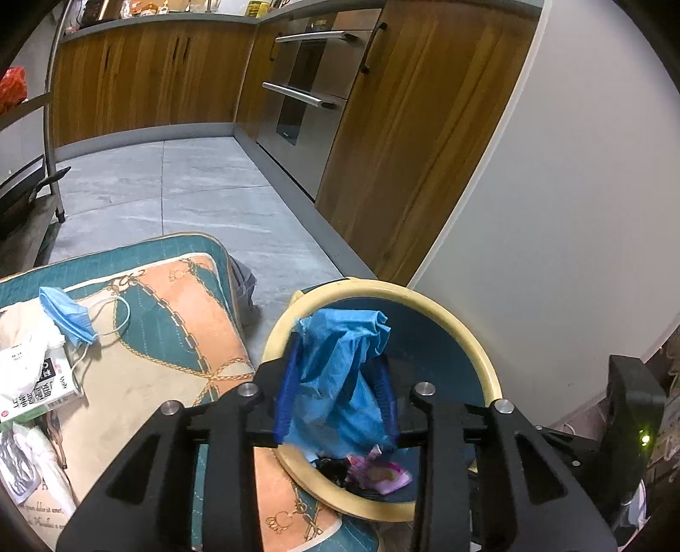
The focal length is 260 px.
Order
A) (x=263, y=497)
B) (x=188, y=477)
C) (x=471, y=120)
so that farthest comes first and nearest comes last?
1. (x=471, y=120)
2. (x=263, y=497)
3. (x=188, y=477)

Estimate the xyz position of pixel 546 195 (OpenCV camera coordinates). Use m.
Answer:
(0.217, -0.086, 0.196)

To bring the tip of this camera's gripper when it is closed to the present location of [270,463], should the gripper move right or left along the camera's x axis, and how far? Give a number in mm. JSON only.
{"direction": "left", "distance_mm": 51}

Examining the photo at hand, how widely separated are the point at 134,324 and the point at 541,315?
0.431m

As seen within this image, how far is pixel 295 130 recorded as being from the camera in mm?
764

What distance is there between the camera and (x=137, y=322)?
204 millimetres

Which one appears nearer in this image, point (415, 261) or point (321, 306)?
point (321, 306)

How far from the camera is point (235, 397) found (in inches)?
2.80

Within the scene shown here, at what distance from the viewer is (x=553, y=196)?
0.189 metres

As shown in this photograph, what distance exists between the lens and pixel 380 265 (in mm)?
577

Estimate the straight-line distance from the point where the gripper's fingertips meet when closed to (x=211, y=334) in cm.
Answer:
15.6

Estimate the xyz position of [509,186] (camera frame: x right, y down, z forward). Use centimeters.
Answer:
(19.0, -10.2, 22.9)

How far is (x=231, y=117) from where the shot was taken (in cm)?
127.8

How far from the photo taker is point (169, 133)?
1.107 m

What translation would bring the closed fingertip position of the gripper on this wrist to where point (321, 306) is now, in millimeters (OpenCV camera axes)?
(-17, -6, 138)

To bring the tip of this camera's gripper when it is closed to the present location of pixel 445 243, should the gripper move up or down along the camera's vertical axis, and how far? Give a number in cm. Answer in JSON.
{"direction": "up", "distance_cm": 8.0}

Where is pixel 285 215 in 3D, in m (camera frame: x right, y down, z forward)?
(-0.176, -0.216, 0.860)

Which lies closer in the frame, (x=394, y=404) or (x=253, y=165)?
(x=394, y=404)

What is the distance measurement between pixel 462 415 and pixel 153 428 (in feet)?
0.307

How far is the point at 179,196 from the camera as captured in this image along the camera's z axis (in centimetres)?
77.2

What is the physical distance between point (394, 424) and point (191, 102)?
166.6 centimetres

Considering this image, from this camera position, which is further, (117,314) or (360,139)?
(360,139)

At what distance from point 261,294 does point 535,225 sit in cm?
54.5

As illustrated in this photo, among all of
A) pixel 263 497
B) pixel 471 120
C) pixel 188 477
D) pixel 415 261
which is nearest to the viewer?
pixel 188 477

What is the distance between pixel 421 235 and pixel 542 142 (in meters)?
0.301

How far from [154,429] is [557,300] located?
32.8 centimetres

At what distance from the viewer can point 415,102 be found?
0.401 metres
